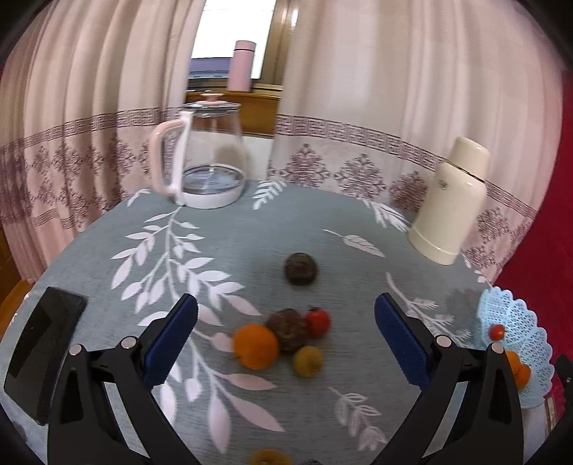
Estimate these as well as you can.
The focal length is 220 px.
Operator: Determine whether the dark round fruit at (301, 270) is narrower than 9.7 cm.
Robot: yes
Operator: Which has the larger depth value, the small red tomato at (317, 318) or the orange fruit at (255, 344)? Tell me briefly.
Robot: That would be the small red tomato.
